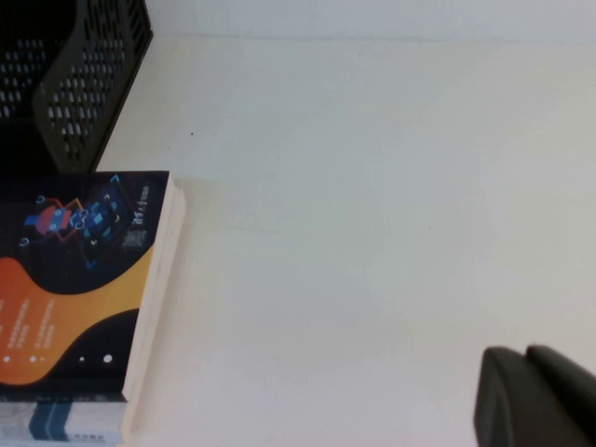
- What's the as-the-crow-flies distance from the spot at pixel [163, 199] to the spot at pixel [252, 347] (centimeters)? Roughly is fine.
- 12 centimeters
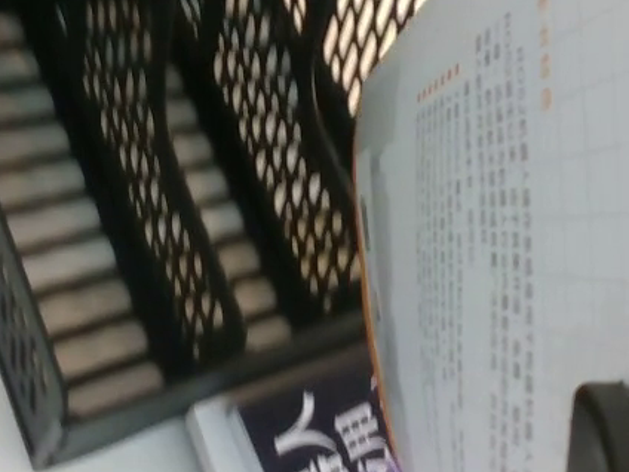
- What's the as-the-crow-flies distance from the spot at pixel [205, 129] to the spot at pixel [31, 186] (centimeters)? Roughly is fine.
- 12 centimeters
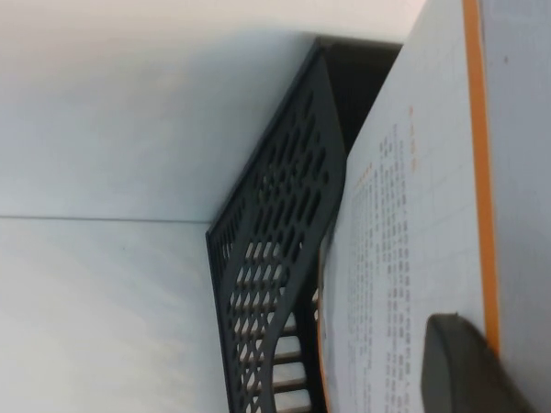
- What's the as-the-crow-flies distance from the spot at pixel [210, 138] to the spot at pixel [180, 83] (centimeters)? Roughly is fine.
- 7 centimeters
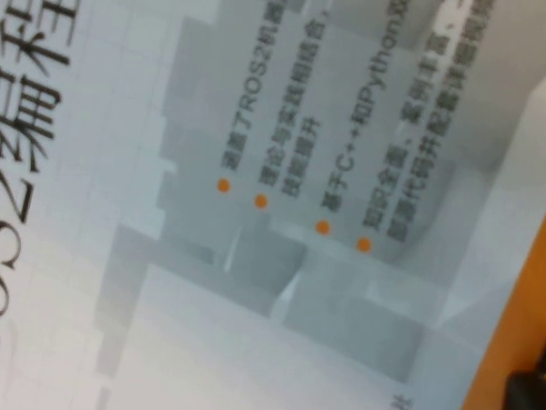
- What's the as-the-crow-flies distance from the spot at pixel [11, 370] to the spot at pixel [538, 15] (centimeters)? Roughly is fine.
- 13 centimeters
